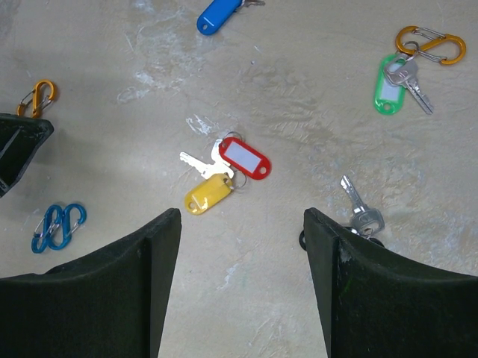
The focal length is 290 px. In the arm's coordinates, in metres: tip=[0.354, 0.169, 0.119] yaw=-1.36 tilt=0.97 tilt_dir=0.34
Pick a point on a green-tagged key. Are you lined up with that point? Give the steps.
Green-tagged key: pixel (388, 85)
Where the gripper would land if it went straight down: (266, 209)
Gap right in the image ≈ 0.101 m
Gap up in the image ≈ 0.100 m
Image right, in the arm's axes = (cos(yaw), sin(yaw)) = (cos(-1.36), sin(-1.36)) = (0.209, -0.978)
Image up, in the arm's axes = (-sin(yaw), cos(yaw)) = (0.978, 0.209)
Move = gap right * image right + gap up * image up = 0.101 * (0.209, -0.978) + 0.100 * (0.978, 0.209) = (0.119, -0.078) m
New position = tip + move = (0.354, 0.169) + (0.119, -0.078) = (0.473, 0.091) m
Length of the move = sqrt(0.119^2 + (-0.078)^2) = 0.142 m
Lined up (within 0.02 m)? 0.142 >= 0.02, so no
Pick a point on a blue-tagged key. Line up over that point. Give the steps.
Blue-tagged key: pixel (217, 15)
Where the gripper would land if it went straight down: (266, 209)
Gap right in the image ≈ -0.040 m
Gap up in the image ≈ 0.172 m
Image right, in the arm's axes = (cos(yaw), sin(yaw)) = (cos(-1.36), sin(-1.36)) = (0.209, -0.978)
Image up, in the arm's axes = (-sin(yaw), cos(yaw)) = (0.978, 0.209)
Move = gap right * image right + gap up * image up = -0.040 * (0.209, -0.978) + 0.172 * (0.978, 0.209) = (0.160, 0.075) m
New position = tip + move = (0.354, 0.169) + (0.160, 0.075) = (0.514, 0.244) m
Length of the move = sqrt(0.160^2 + 0.075^2) = 0.177 m
Lined up to begin with (within 0.02 m)? 0.177 >= 0.02, so no
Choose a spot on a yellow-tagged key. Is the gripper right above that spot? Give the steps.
Yellow-tagged key: pixel (208, 194)
Where the gripper would land if it went straight down: (266, 209)
Gap right in the image ≈ -0.050 m
Gap up in the image ≈ 0.014 m
Image right, in the arm's axes = (cos(yaw), sin(yaw)) = (cos(-1.36), sin(-1.36)) = (0.209, -0.978)
Image up, in the arm's axes = (-sin(yaw), cos(yaw)) = (0.978, 0.209)
Move = gap right * image right + gap up * image up = -0.050 * (0.209, -0.978) + 0.014 * (0.978, 0.209) = (0.003, 0.052) m
New position = tip + move = (0.354, 0.169) + (0.003, 0.052) = (0.357, 0.221) m
Length of the move = sqrt(0.003^2 + 0.052^2) = 0.052 m
Lined up (within 0.02 m)? 0.052 >= 0.02, so no
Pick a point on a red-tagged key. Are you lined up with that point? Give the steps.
Red-tagged key: pixel (244, 158)
Where the gripper would land if it went straight down: (266, 209)
Gap right in the image ≈ -0.017 m
Gap up in the image ≈ 0.044 m
Image right, in the arm's axes = (cos(yaw), sin(yaw)) = (cos(-1.36), sin(-1.36)) = (0.209, -0.978)
Image up, in the arm's axes = (-sin(yaw), cos(yaw)) = (0.978, 0.209)
Move = gap right * image right + gap up * image up = -0.017 * (0.209, -0.978) + 0.044 * (0.978, 0.209) = (0.039, 0.026) m
New position = tip + move = (0.354, 0.169) + (0.039, 0.026) = (0.393, 0.195) m
Length of the move = sqrt(0.039^2 + 0.026^2) = 0.047 m
Lined up (within 0.02 m)? 0.047 >= 0.02, so no
